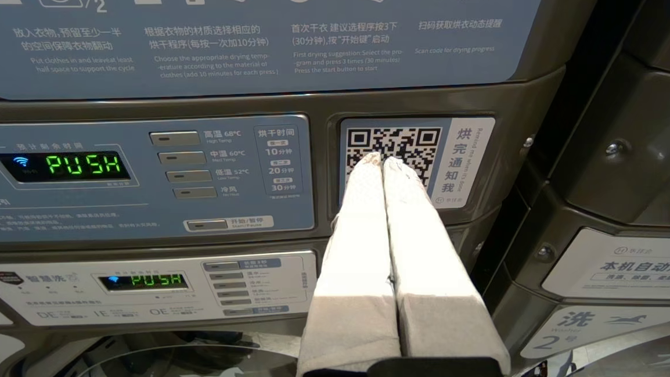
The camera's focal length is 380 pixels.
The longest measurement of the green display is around 70 mm.
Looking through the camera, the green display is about 233 mm away.
